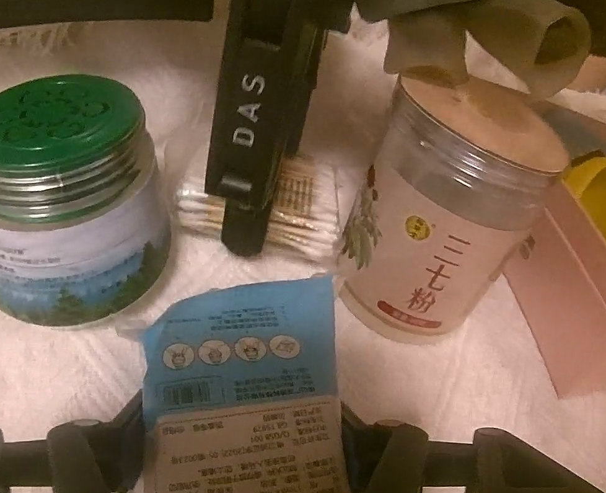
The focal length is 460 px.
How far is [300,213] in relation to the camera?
0.647 ft

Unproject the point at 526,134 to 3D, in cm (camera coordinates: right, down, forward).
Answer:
(8.4, -4.3, 15.4)

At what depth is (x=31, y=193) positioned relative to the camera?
4.63 inches

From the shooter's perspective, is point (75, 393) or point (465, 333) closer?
point (75, 393)

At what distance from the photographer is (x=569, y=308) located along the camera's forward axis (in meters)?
0.20

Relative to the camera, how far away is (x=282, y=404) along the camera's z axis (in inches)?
4.48

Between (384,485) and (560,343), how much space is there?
0.567 feet

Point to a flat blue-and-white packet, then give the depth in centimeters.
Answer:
(242, 377), 11.7 centimeters

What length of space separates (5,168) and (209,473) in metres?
0.10

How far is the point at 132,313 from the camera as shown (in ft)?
0.58

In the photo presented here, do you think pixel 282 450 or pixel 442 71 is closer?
pixel 282 450

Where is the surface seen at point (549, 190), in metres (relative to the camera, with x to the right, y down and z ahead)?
(0.091, -0.022, 0.151)

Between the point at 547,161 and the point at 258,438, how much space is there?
0.430 ft

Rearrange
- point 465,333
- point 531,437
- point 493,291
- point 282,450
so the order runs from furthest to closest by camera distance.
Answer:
point 493,291, point 465,333, point 531,437, point 282,450

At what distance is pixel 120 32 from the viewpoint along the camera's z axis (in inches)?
9.75

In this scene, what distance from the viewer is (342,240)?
0.20m

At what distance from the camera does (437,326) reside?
190 millimetres

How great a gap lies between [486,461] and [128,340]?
137mm
